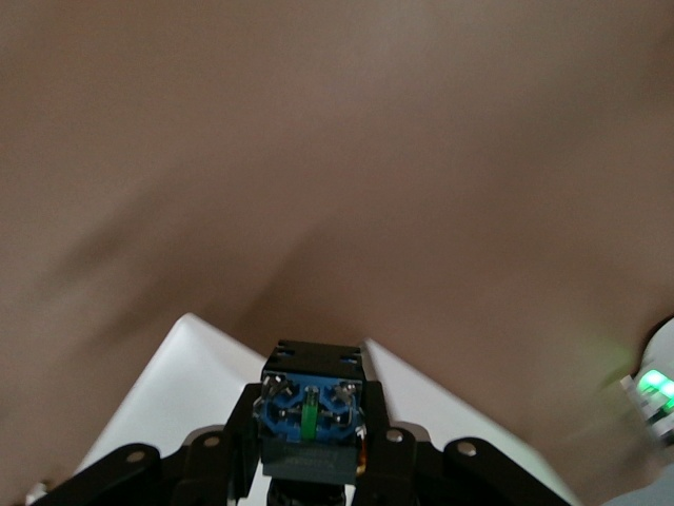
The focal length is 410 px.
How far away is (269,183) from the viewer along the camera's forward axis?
1.724ft

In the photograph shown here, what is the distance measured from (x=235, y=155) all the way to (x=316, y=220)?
0.13m

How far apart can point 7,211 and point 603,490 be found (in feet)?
3.32

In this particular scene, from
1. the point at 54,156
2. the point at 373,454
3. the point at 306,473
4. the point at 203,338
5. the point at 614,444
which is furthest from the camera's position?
the point at 614,444

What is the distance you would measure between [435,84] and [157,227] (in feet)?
1.31

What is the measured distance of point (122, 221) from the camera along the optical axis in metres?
0.52

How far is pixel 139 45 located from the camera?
0.47 metres

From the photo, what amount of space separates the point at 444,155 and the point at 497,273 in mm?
186

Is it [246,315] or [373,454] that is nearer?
[373,454]

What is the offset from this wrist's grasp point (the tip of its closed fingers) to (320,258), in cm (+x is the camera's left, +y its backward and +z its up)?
(1.5, -39.1, 5.4)

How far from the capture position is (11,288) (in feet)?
1.73

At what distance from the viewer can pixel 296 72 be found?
0.50 metres

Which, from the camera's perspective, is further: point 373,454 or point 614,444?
point 614,444

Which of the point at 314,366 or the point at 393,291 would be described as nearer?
the point at 314,366

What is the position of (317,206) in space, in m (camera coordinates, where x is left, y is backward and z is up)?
(0.029, -0.538, 0.064)

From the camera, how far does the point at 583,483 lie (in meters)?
0.69

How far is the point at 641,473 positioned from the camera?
70.2cm

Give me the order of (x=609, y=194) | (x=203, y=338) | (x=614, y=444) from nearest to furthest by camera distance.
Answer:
(x=203, y=338) → (x=609, y=194) → (x=614, y=444)

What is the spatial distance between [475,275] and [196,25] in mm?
481

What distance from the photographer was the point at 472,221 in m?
0.56

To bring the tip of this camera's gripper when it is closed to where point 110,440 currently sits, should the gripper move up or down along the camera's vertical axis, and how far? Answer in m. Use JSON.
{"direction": "down", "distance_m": 0.112}

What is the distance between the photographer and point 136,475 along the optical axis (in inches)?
3.98

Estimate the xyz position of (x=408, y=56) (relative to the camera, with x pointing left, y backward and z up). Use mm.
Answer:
(-85, -503, 246)

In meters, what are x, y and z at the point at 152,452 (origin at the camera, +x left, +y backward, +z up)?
(0.050, -0.108, -0.053)

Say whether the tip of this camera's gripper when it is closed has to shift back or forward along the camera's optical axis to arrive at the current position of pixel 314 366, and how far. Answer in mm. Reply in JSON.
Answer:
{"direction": "back", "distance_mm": 22}

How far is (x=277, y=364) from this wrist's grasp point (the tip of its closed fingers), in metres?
0.03

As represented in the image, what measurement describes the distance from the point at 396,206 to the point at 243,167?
0.20 metres
